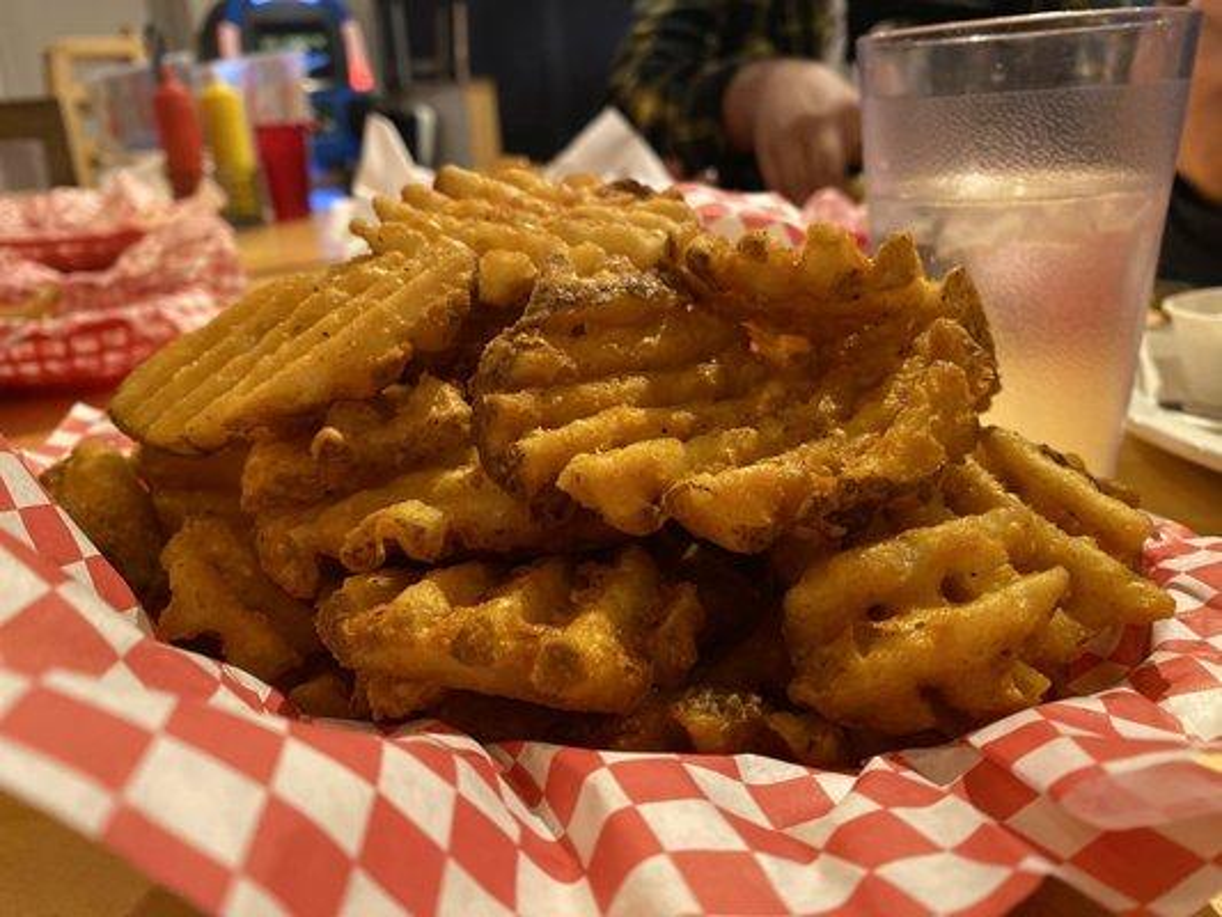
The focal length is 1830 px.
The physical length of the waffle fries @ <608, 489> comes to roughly 0.206 m.
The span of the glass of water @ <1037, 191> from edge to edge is 0.072 m.
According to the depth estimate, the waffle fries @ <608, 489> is 0.333 m from the camera.
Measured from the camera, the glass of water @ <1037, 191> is 0.421 m away.
